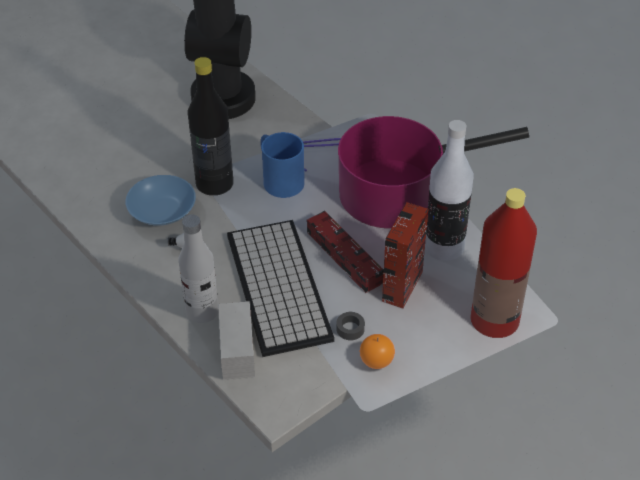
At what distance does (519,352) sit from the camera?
302.1 centimetres

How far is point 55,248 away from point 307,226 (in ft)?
4.335

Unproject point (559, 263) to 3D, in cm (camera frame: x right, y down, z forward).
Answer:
(67.5, 6.6, 323.6)

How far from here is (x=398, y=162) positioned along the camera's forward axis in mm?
2330

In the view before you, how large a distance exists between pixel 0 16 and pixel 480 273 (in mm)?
1389

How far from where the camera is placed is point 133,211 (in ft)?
7.275

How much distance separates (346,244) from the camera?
213.0 cm

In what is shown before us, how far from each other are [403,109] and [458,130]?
5.787 feet

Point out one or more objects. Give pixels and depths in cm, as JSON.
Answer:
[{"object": "bottle", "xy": [449, 198], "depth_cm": 203.2}]

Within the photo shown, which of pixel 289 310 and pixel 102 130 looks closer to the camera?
pixel 289 310

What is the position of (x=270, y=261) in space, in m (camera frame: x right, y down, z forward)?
(-0.092, 0.040, 2.129)

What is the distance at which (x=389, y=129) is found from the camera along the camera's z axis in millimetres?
2280

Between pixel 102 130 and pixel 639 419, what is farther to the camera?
pixel 639 419

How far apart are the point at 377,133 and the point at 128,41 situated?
68.8 cm

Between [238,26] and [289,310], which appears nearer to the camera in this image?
[289,310]

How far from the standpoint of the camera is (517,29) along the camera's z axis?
3987 millimetres

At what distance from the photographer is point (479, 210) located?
11.094ft

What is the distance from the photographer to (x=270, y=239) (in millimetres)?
2167
